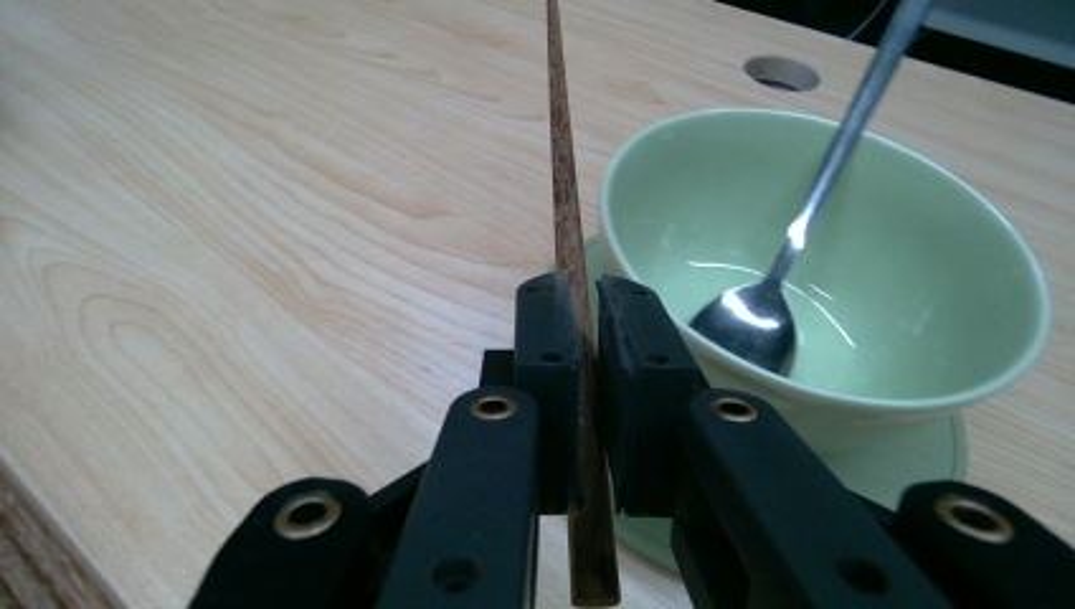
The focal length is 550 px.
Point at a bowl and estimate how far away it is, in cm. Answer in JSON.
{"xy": [916, 295], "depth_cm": 18.2}
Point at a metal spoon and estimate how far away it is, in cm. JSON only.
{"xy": [744, 320], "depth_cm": 18.1}
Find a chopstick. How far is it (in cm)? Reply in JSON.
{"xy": [594, 572], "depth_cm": 7.7}
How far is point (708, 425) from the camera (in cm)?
6.8
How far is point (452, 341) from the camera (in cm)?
20.9
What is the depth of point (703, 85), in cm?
35.1
